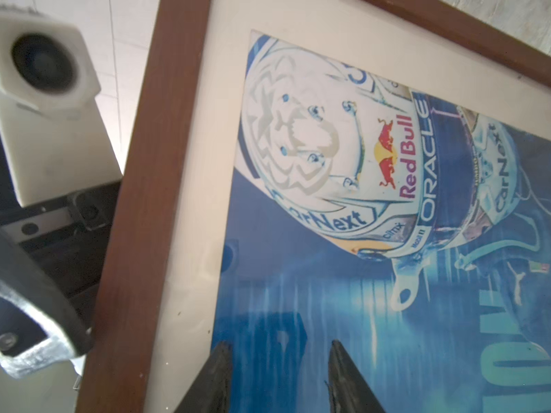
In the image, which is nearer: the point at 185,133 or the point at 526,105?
the point at 185,133

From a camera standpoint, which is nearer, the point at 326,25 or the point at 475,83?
the point at 326,25

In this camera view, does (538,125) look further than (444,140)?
Yes

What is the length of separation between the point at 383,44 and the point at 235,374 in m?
0.200

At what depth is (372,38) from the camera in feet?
0.480

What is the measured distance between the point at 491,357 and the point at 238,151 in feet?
0.615

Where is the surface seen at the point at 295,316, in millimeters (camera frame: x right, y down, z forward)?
(11, 59, 129)

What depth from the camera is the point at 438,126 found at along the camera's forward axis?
149 mm

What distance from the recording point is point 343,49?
14.0cm

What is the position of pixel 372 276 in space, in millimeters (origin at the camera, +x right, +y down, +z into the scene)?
(58, 39, 132)

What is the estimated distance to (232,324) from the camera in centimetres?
12.3

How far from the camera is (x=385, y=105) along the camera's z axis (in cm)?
14.3

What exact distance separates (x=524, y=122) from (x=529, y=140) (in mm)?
14

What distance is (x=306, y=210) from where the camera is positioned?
5.11 inches

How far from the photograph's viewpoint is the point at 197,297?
121 mm

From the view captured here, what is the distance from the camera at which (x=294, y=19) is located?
13.5 cm

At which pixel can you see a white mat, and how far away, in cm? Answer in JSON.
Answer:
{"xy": [196, 160], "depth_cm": 11.6}

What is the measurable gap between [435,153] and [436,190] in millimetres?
22
